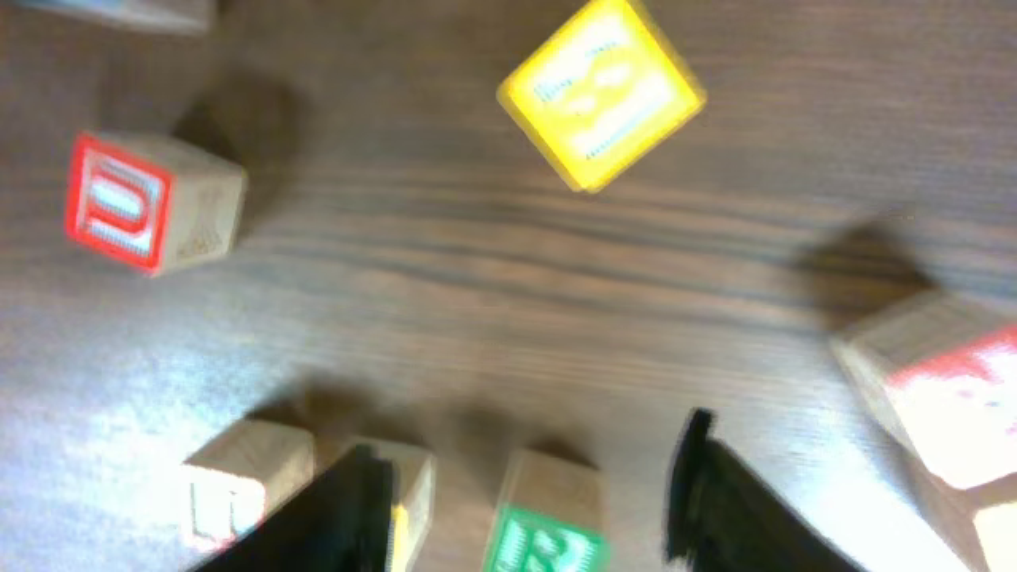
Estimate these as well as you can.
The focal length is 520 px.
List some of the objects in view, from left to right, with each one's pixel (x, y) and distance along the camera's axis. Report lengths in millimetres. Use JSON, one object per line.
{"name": "wooden toy block", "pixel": [153, 204], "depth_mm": 138}
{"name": "wooden toy block", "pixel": [234, 482], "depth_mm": 158}
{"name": "wooden toy block", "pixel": [415, 467], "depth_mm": 169}
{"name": "wooden toy block", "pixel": [549, 517], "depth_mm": 144}
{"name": "wooden toy block", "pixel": [607, 86], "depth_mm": 113}
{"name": "wooden toy block", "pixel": [938, 369], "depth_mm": 117}
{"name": "wooden toy block", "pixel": [979, 523], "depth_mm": 125}

